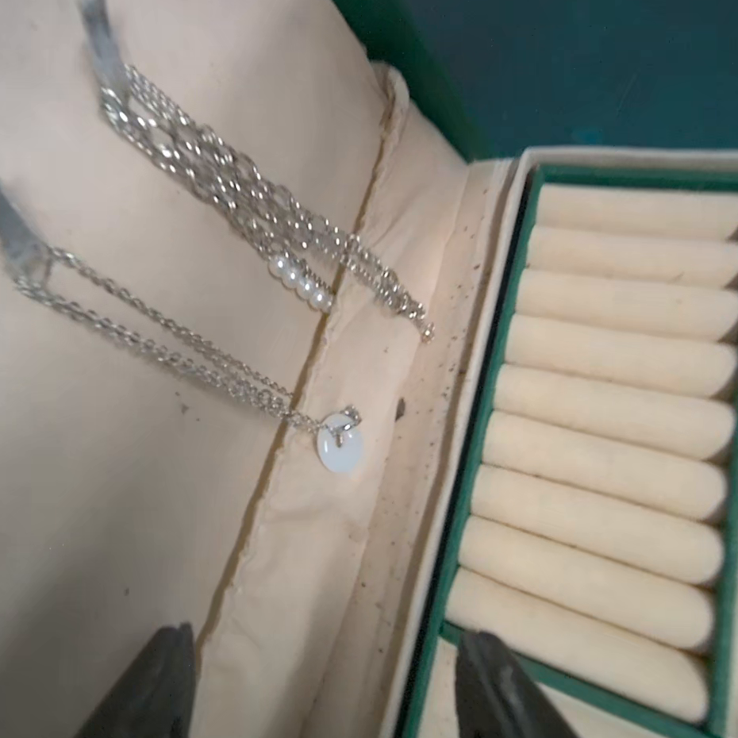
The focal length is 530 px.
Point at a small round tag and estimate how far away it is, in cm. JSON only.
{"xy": [338, 455], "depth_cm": 16.7}
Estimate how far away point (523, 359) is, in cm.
17.5
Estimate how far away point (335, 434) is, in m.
0.17
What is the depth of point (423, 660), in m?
0.15
